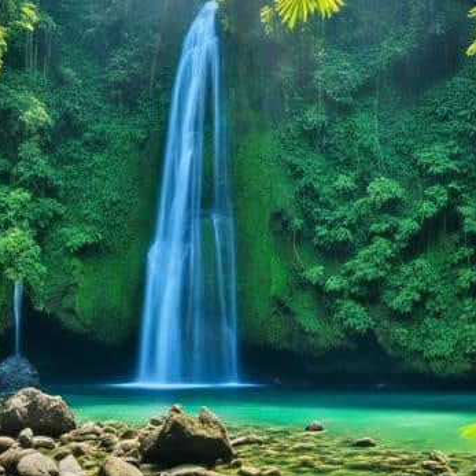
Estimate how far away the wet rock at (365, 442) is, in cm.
815.6
